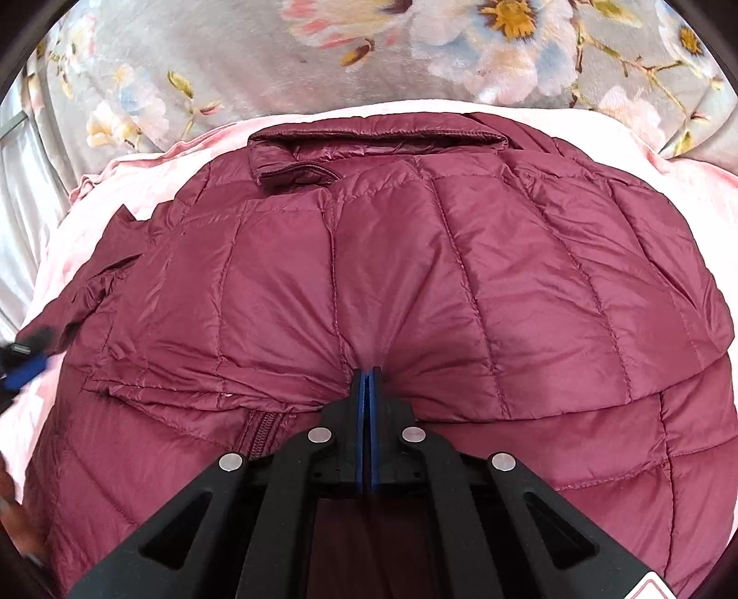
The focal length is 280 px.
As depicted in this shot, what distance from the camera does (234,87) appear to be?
0.946 feet

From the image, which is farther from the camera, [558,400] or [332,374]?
[332,374]

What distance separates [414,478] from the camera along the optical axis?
6.3 centimetres

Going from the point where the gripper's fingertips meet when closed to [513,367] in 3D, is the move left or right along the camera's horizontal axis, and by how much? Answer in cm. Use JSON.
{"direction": "right", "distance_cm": 5.3}

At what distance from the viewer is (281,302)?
0.130m

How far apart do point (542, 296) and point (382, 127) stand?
19.6 centimetres

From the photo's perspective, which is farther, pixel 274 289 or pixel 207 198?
pixel 207 198

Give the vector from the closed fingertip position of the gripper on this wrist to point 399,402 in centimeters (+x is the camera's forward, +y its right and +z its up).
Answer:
(-3.7, 0.9, 0.5)

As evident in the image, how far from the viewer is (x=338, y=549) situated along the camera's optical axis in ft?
0.226

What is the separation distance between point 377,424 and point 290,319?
66 mm

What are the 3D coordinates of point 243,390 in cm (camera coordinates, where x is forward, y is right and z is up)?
(11.1, -5.5, -3.5)

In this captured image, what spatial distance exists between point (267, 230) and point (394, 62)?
28.2 centimetres

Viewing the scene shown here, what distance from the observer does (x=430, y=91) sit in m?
0.282

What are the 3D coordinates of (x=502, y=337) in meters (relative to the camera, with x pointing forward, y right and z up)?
(0.103, 0.051, -0.011)

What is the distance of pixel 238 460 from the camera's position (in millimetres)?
62

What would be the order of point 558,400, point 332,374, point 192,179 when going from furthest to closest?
point 192,179 > point 332,374 > point 558,400

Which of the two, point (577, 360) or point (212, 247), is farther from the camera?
point (212, 247)

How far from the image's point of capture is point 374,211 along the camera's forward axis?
15.1cm

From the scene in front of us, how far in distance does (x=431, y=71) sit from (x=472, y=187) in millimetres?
250

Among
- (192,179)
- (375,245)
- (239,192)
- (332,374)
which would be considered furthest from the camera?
(192,179)

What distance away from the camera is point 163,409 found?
10.7 centimetres

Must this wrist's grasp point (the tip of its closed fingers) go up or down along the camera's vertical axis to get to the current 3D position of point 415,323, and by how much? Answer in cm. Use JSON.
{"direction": "up", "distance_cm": 3.0}

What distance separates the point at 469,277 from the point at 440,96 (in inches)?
12.38

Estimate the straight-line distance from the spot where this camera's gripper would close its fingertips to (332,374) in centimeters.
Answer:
2.3

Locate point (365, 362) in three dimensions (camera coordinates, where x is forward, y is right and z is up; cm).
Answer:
(11.7, -0.2, -2.2)

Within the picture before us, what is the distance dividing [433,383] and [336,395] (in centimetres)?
4.0

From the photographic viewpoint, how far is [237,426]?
0.103 metres
